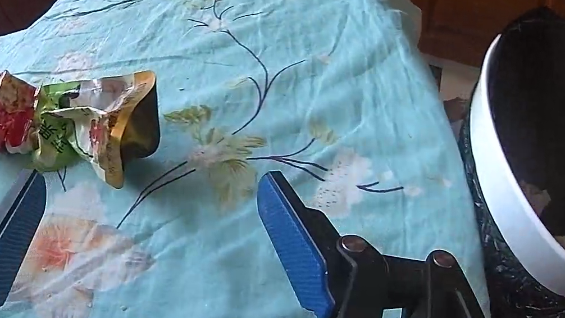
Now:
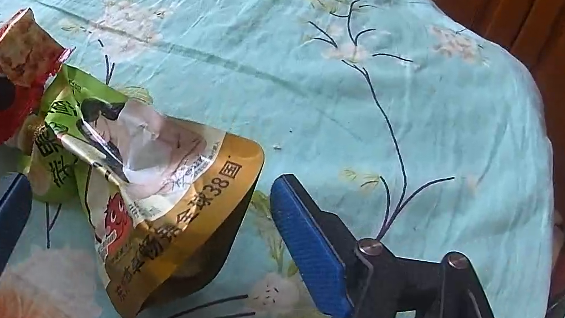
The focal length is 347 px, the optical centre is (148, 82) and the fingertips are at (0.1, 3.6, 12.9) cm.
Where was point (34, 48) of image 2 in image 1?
[19, 89]
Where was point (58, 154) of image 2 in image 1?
[54, 134]
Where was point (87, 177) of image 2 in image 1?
[75, 131]
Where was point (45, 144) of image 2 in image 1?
[45, 132]
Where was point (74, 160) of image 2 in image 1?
[65, 131]
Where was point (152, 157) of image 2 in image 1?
[104, 102]
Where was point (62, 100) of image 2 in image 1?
[48, 105]
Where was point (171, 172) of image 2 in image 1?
[114, 102]
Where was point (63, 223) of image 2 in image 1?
[71, 174]
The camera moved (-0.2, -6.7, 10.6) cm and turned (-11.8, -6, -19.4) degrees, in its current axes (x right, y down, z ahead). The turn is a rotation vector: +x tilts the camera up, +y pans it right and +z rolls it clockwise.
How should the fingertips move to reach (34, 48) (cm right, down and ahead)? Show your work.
Same point in image 1: (19, 89)
Lens distortion: small
Corrected for the turn = (19, 89) rotated by (11.8, 6, 19.4) degrees = (72, -18)
Disparity in y = -18 − 48 = -66 px
Pixels from centre = -18 − 82 = -100 px
Depth = (focal length × move down − pixels from centre × move ahead) / disparity = (347 × (-6.7) − (-100) × 10.6) / (-66) = (-2324.9 − (-1060)) / (-66) = -1264.9 / (-66) = 19.2 cm
Right of the camera ≈ -6.5 cm
Down from the camera ≈ -2.0 cm
From the fingertips = (right, down, depth) − fingertips = (-6.5, -2.0, 19.2) − (0.1, 3.6, 12.9) = (-6.6, -5.6, 6.3) cm
Between the fingers? no
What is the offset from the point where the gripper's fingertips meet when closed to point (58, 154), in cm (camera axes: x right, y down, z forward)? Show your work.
Same point in image 1: (54, 134)
Lens distortion: small
Corrected for the turn = (54, 134) rotated by (11.8, 6, 19.4) degrees = (92, 36)
Disparity in y = 36 − 154 = -118 px
Pixels from centre = 36 − 82 = -46 px
Depth = (focal length × move down − pixels from centre × move ahead) / disparity = (347 × (-6.7) − (-46) × 10.6) / (-118) = (-2324.9 − (-487.6)) / (-118) = -1837.3 / (-118) = 15.6 cm
Right of the camera ≈ -4.2 cm
Down from the camera ≈ 3.3 cm
From the fingertips = (right, down, depth) − fingertips = (-4.2, 3.3, 15.6) − (0.1, 3.6, 12.9) = (-4.3, -0.3, 2.7) cm
Between the fingers? no
